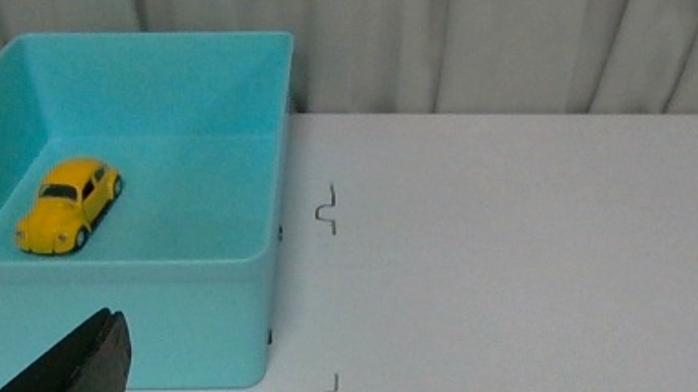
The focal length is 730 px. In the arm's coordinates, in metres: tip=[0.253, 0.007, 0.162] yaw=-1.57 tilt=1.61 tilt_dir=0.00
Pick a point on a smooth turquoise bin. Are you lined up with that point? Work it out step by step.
Smooth turquoise bin: pixel (219, 298)
Going straight down, the gripper lands: below the image
Gap right in the image ≈ -0.066 m
Gap up in the image ≈ 0.209 m
Image right, in the arm's axes = (cos(yaw), sin(yaw)) = (cos(-1.57), sin(-1.57)) = (0.001, -1.000)
Image up, in the arm's axes = (-sin(yaw), cos(yaw)) = (1.000, 0.001)
Move = gap right * image right + gap up * image up = -0.066 * (0.001, -1.000) + 0.209 * (1.000, 0.001) = (0.209, 0.066) m
New position = tip + move = (0.253, 0.007) + (0.209, 0.066) = (0.462, 0.073) m
Length of the move = sqrt(0.209^2 + 0.066^2) = 0.219 m
Lined up (within 0.02 m)? 0.219 >= 0.02, so no
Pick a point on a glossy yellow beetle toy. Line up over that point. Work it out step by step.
Glossy yellow beetle toy: pixel (66, 206)
Going straight down, the gripper lands: below the image
Gap right in the image ≈ -0.193 m
Gap up in the image ≈ 0.349 m
Image right, in the arm's axes = (cos(yaw), sin(yaw)) = (cos(-1.57), sin(-1.57)) = (0.001, -1.000)
Image up, in the arm's axes = (-sin(yaw), cos(yaw)) = (1.000, 0.001)
Move = gap right * image right + gap up * image up = -0.193 * (0.001, -1.000) + 0.349 * (1.000, 0.001) = (0.349, 0.193) m
New position = tip + move = (0.253, 0.007) + (0.349, 0.193) = (0.602, 0.200) m
Length of the move = sqrt(0.349^2 + 0.193^2) = 0.399 m
Lined up before moving (within 0.02 m)? 0.399 >= 0.02, so no
